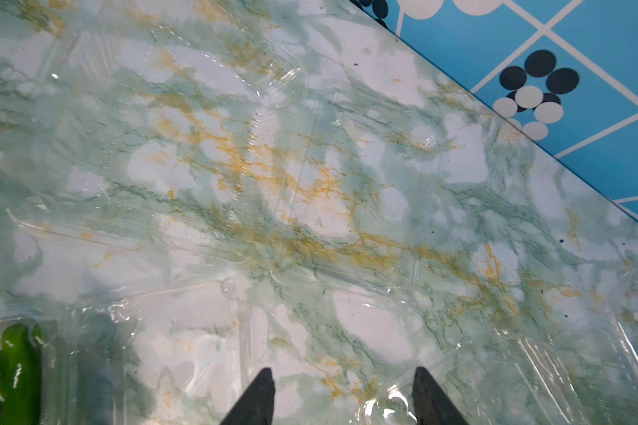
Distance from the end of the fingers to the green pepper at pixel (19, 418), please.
Something like 243mm.
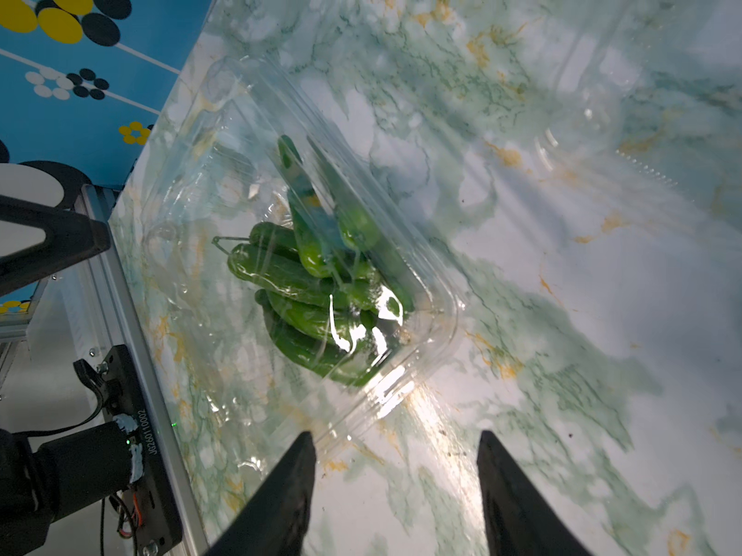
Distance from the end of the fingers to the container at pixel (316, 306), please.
Something like 101mm.
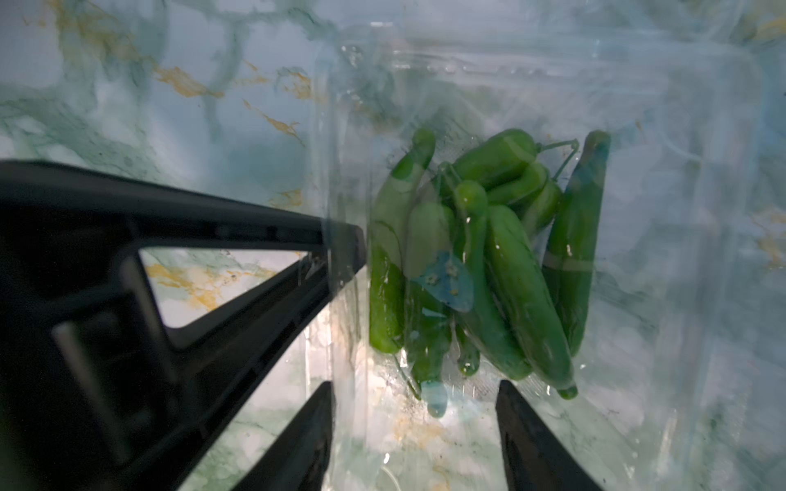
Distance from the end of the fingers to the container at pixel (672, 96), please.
Something like 187mm.
